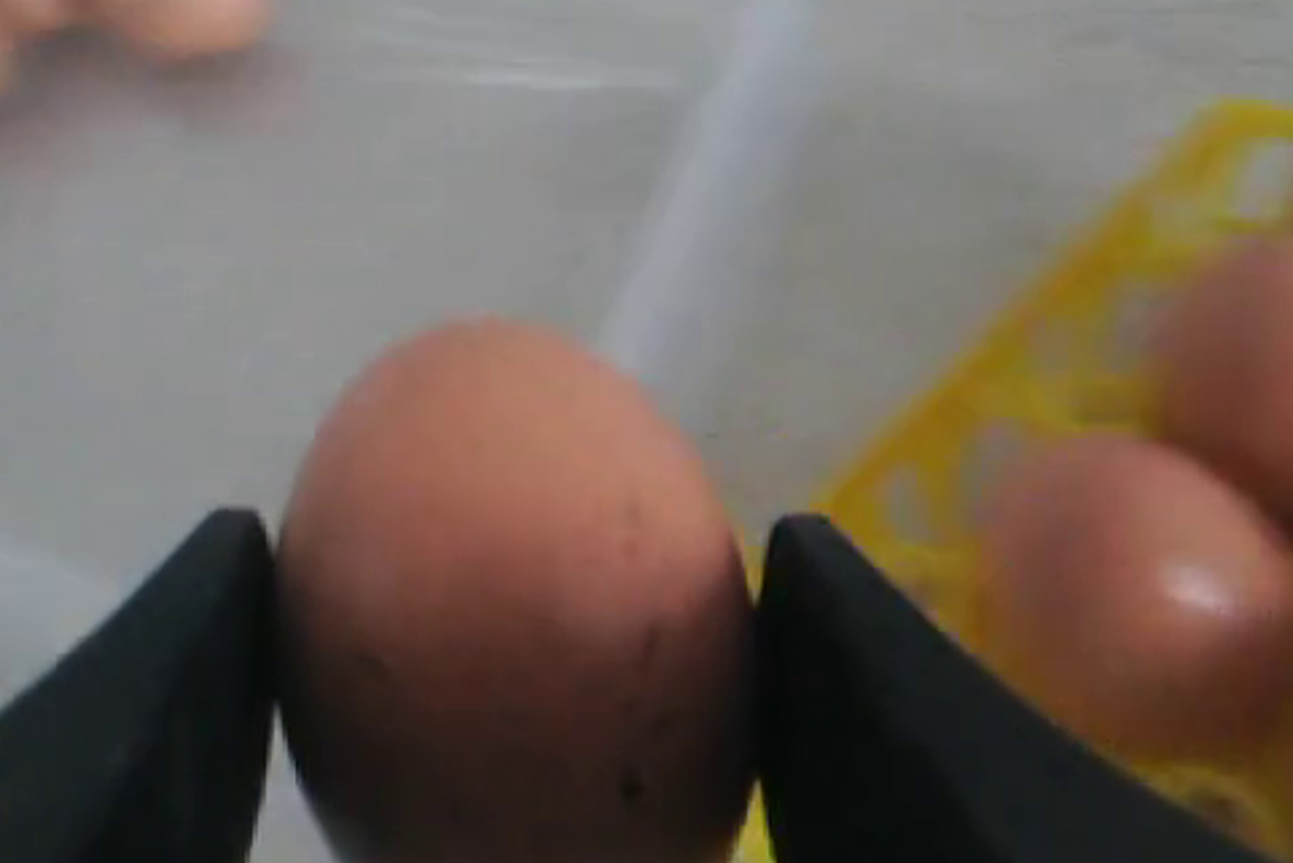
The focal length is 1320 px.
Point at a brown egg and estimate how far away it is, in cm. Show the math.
Position in the image: (514, 603)
Opposite edges: (280, 638), (751, 638)
Size in pixels = 751 - 280 = 471 px
True size ≈ 3.8 cm
Distance = focal length · true size / size in pixels = 1320 · 3.8 / 471 = 10.6 cm
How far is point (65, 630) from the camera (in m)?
0.291
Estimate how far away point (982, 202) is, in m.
0.322
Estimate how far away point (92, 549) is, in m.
0.307
